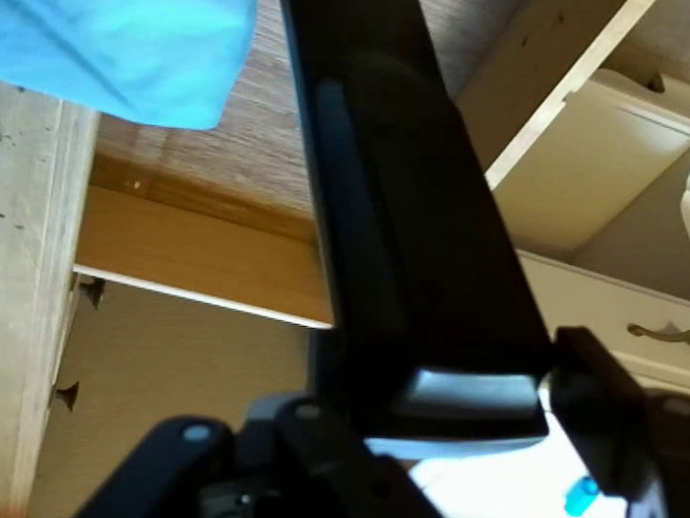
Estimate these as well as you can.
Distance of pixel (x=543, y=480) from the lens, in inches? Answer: 29.3 in
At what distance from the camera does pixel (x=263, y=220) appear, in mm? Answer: 525 mm
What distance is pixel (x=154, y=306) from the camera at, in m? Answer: 0.894 m
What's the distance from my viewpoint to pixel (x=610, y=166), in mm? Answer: 1127 mm
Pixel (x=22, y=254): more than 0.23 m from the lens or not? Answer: yes
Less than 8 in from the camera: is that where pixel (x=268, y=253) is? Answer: no
